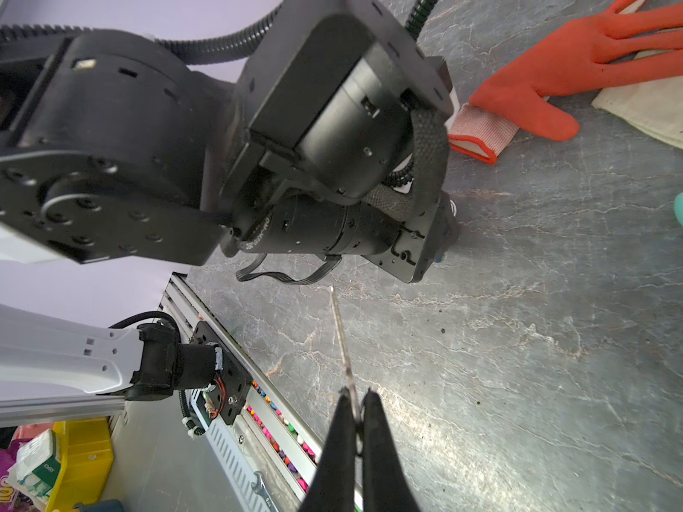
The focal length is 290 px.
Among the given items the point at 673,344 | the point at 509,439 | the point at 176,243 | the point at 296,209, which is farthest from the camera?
the point at 509,439

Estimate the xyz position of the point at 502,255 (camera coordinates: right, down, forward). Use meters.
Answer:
(0.145, -0.001, 0.251)

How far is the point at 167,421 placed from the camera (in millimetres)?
556

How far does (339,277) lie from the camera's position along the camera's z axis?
1.214 feet

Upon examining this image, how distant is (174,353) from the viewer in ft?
1.359

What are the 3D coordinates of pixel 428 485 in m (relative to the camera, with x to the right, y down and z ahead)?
(0.075, 0.184, 0.248)

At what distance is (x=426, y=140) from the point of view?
0.106 m

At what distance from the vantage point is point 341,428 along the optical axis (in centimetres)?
7.8

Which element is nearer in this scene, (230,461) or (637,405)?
(637,405)

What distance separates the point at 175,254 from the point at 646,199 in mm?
303

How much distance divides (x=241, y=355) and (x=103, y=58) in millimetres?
428

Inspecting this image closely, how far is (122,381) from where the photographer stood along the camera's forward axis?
0.350 m

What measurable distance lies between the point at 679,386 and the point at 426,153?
0.217 meters

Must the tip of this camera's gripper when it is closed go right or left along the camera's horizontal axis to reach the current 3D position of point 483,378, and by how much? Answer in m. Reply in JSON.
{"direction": "right", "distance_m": 0.116}

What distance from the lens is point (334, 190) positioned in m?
0.122

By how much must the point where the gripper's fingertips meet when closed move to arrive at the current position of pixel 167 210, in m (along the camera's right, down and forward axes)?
(-0.067, -0.063, 0.011)

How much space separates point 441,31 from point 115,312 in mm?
815

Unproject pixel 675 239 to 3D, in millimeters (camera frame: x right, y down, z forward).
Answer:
(227, -10, 182)

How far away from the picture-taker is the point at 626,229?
0.655 ft

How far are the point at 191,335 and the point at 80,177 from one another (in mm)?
545

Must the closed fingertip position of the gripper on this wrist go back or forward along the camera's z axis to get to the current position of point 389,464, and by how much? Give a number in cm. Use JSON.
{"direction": "back", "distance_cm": 3.0}

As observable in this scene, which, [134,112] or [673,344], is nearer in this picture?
[134,112]

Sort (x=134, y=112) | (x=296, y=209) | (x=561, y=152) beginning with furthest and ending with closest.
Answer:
(x=561, y=152) > (x=296, y=209) > (x=134, y=112)

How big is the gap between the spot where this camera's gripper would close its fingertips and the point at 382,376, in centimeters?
21.8

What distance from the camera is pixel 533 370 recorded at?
0.714 ft

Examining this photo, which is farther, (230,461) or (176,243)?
(230,461)

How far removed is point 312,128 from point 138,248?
8.2 cm
